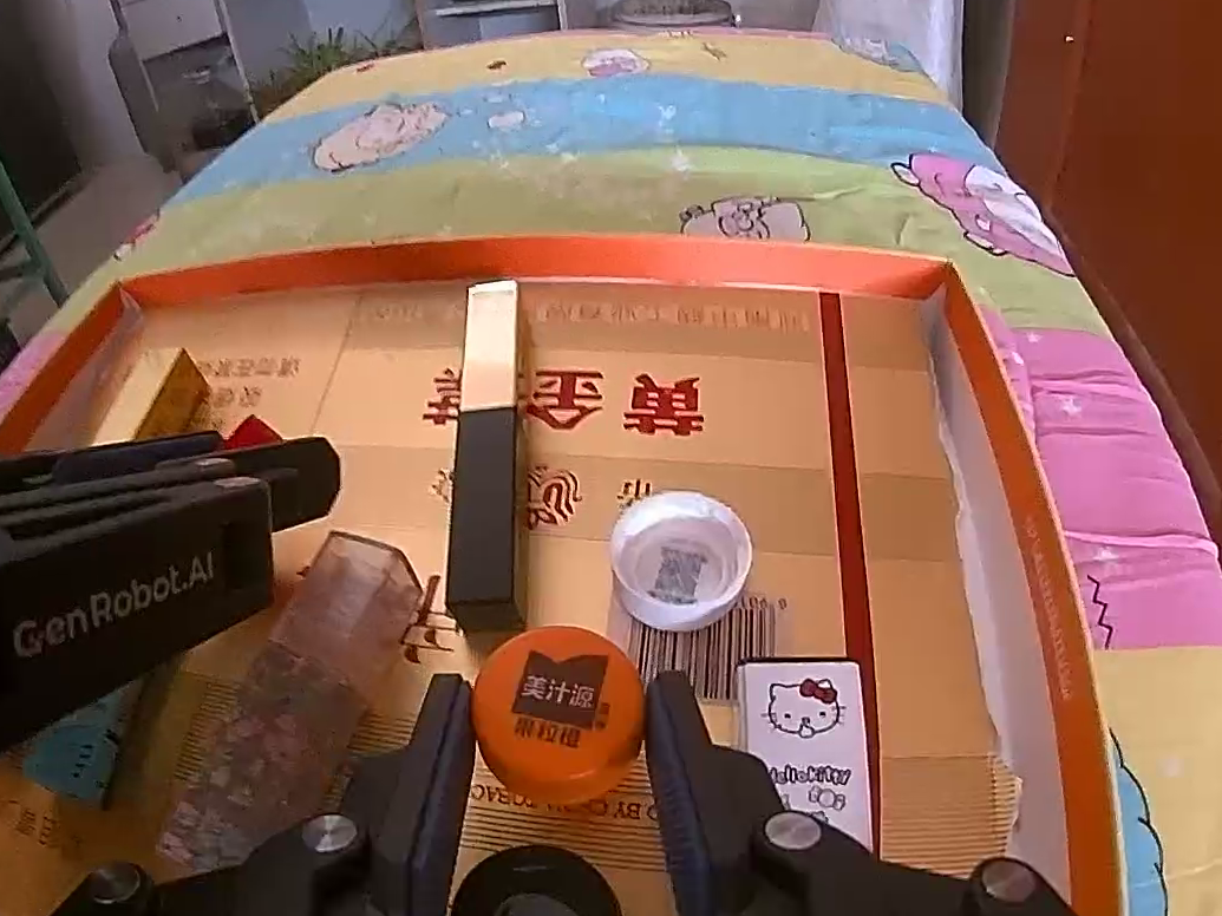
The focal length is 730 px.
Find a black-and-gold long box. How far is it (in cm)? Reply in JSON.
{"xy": [487, 459], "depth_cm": 16.6}
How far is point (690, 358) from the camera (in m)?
0.197
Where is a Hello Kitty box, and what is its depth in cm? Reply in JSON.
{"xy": [806, 735], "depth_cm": 12.2}
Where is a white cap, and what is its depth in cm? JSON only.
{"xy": [677, 563], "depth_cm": 15.2}
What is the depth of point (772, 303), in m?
0.201
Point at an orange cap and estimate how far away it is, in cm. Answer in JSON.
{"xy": [561, 735], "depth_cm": 11.3}
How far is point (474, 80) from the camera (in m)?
0.429
